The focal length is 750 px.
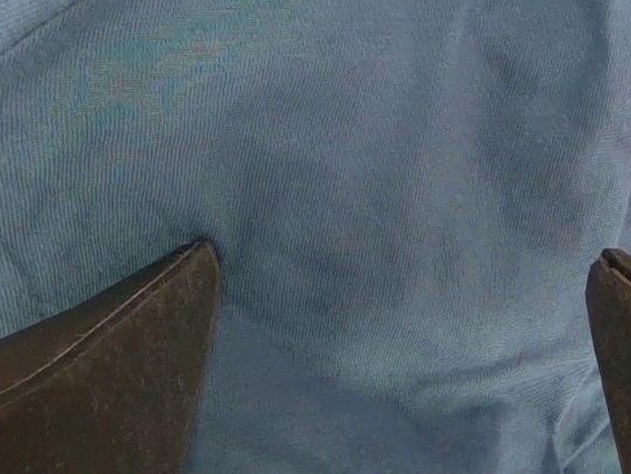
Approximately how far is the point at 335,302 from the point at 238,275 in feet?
0.070

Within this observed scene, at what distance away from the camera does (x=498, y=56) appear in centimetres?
15.8

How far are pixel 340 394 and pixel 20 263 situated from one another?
0.074m

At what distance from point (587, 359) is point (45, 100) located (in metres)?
0.140

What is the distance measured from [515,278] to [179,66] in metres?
0.089

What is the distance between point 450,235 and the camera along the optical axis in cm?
16.4

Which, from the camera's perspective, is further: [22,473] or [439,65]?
[439,65]

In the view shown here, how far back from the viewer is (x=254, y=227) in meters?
0.155

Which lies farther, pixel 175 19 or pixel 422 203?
pixel 422 203

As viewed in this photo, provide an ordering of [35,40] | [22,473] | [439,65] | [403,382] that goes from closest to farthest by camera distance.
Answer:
[22,473] < [35,40] < [439,65] < [403,382]

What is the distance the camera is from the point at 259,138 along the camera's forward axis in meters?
0.147

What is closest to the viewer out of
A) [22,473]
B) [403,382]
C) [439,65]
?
[22,473]

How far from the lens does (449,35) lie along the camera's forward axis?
0.502 ft

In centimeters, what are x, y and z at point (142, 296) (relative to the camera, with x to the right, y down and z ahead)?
(-2.6, 0.9, 12.0)

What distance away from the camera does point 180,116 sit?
142 millimetres

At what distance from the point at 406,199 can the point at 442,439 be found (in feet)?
0.216

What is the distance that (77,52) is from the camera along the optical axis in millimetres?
134

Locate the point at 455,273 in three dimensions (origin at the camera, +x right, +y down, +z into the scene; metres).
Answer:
(0.032, 0.008, 0.166)

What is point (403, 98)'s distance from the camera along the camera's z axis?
0.153m

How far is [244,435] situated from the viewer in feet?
0.551

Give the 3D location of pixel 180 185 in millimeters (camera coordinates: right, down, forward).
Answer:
(-26, -10, 148)

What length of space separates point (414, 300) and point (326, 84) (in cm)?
5.1

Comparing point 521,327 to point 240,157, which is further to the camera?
point 521,327
